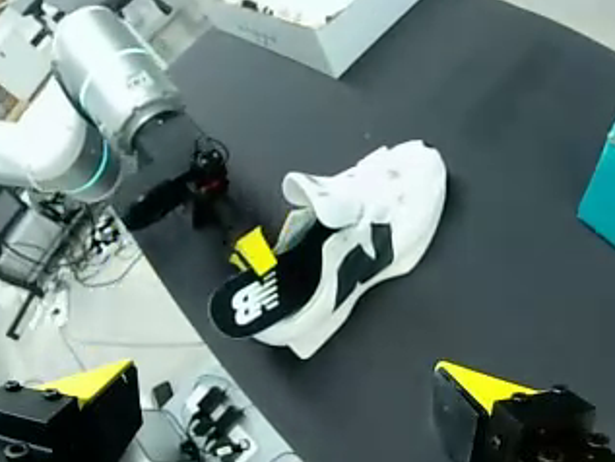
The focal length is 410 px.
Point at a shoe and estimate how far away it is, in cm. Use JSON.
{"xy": [359, 228], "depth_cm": 39.8}
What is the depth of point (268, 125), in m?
0.63
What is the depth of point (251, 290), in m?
0.40
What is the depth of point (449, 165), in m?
0.48
